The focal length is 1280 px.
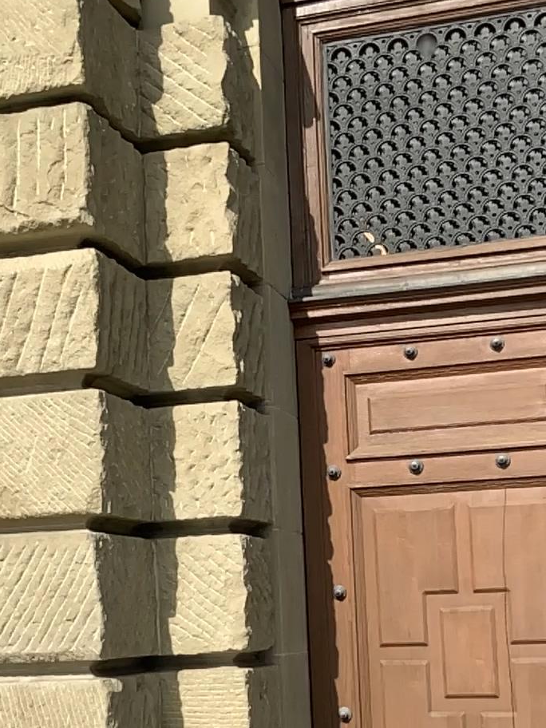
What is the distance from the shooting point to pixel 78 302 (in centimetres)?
467

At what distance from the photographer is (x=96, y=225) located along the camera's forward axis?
15.8ft

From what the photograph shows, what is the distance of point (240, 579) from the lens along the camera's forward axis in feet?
15.8

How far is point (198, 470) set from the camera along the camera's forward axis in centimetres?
477

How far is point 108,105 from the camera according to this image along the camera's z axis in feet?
16.1

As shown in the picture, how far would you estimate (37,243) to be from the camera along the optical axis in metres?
4.64

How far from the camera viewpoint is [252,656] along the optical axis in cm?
484
